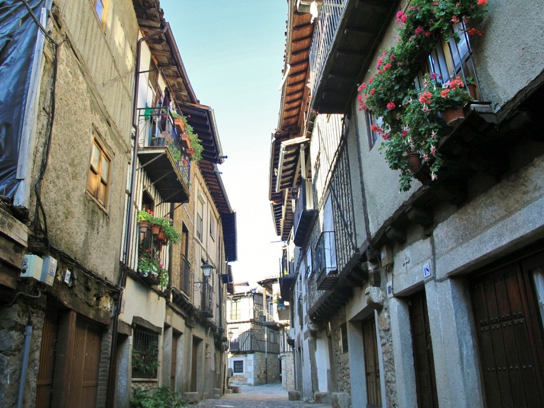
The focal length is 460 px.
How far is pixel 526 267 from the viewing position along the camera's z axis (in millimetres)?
3949

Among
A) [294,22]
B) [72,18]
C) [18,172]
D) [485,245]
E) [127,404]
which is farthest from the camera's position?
[294,22]

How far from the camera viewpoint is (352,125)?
8.13 metres

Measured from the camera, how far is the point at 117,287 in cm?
813

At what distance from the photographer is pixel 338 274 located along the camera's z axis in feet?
30.4

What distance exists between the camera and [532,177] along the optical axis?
11.5 ft

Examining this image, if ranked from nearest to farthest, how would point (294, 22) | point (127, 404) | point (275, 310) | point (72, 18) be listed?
point (72, 18) → point (127, 404) → point (294, 22) → point (275, 310)

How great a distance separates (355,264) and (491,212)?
3.85 m

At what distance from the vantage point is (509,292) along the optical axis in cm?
417

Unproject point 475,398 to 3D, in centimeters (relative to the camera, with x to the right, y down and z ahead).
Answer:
(192, 184, 445)

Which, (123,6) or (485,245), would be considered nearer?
(485,245)

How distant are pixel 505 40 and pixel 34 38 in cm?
495

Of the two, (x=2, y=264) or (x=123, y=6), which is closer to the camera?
(x=2, y=264)

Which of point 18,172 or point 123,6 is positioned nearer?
point 18,172

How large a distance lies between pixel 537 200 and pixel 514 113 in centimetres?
66

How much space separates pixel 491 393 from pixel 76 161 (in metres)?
5.72

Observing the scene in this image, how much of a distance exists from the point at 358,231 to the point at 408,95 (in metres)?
3.79

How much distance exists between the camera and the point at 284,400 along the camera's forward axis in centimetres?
1808

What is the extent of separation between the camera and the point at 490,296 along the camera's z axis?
445 cm

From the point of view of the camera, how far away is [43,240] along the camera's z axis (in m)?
5.24

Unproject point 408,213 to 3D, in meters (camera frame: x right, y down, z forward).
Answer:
(1.57, 0.10, 5.37)

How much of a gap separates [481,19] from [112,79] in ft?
21.0

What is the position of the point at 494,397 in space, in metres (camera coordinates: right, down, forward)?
(2.05, 1.79, 4.35)
